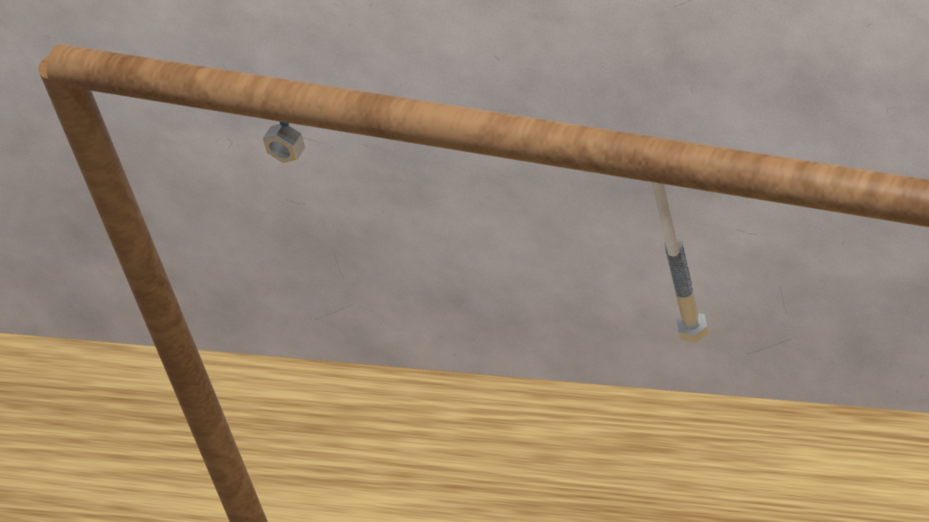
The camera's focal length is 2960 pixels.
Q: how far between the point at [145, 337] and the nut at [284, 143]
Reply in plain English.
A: Measured in 3D, the distance from the point at [145, 337] to the nut at [284, 143] is 2.7 ft.
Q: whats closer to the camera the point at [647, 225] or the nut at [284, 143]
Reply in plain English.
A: Weighing the point at [647, 225] against the nut at [284, 143] for camera distance, the nearer is the nut at [284, 143].
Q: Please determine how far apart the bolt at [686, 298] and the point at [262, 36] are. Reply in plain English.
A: distance from the bolt at [686, 298] to the point at [262, 36] is roughly 2.1 ft
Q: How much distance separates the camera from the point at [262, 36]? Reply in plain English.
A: In this image, the depth of the point at [262, 36] is roughly 4.6 ft.
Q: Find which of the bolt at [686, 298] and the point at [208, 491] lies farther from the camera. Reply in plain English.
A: Between the bolt at [686, 298] and the point at [208, 491], the object deeper in the scene is the point at [208, 491].
